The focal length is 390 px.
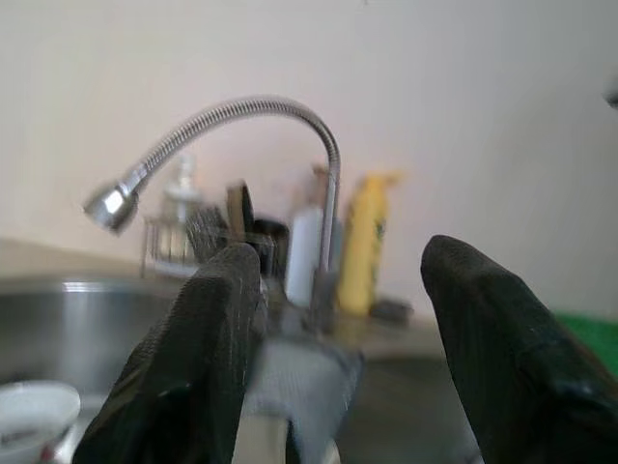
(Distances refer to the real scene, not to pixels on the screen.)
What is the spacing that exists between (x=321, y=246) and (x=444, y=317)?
0.380 m

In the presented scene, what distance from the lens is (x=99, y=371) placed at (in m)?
0.502

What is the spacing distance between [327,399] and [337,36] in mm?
487

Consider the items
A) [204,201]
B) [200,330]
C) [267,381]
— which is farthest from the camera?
[204,201]

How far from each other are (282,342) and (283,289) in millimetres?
143

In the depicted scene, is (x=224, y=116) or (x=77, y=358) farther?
(x=77, y=358)

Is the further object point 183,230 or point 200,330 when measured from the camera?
point 183,230

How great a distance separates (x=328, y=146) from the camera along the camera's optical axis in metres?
0.447

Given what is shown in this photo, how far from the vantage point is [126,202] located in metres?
0.367

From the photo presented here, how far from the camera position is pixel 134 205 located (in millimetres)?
379

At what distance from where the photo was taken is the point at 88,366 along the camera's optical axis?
500 mm

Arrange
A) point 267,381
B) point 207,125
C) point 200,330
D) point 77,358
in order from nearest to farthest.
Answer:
point 200,330 < point 267,381 < point 207,125 < point 77,358

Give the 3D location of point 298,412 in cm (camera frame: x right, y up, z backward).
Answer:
(-0.7, -14.2, -30.1)

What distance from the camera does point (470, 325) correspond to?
0.240ft

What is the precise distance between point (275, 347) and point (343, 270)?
17.7 centimetres

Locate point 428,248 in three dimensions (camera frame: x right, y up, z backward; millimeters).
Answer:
(32, -6, -103)

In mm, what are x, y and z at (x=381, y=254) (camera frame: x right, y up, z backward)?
(106, -39, -565)

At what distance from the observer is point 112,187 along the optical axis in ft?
1.202

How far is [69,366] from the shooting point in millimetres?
492

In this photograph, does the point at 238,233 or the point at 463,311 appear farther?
the point at 238,233

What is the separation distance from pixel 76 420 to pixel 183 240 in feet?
0.832

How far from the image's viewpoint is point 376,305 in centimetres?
53.9

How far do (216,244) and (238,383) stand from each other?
495 millimetres
